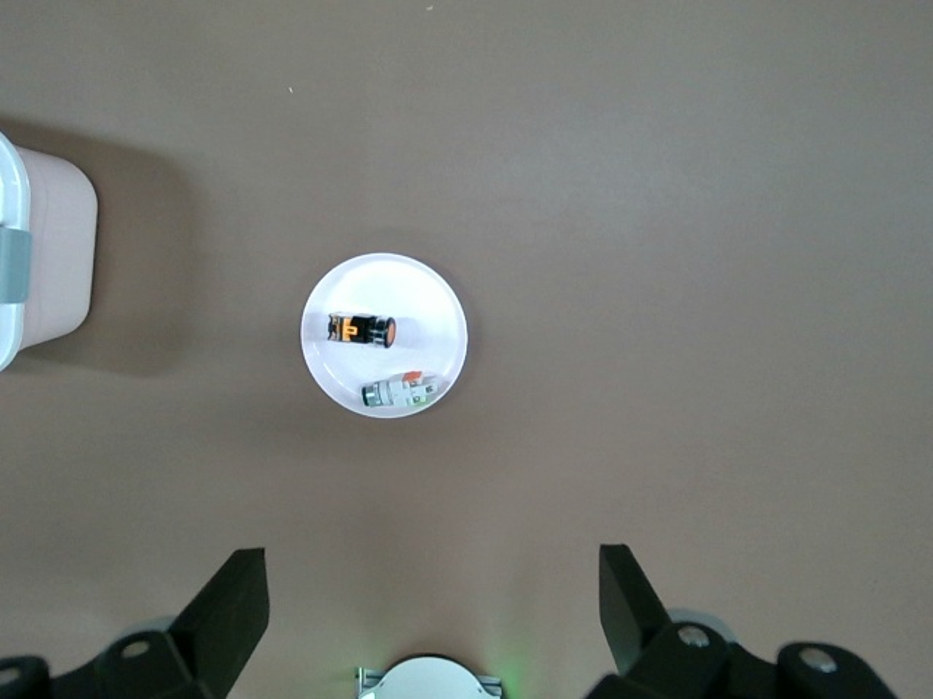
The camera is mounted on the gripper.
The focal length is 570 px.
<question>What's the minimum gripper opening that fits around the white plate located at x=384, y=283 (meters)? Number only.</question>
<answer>0.18</answer>
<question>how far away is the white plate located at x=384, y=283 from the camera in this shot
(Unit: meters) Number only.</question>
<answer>0.62</answer>
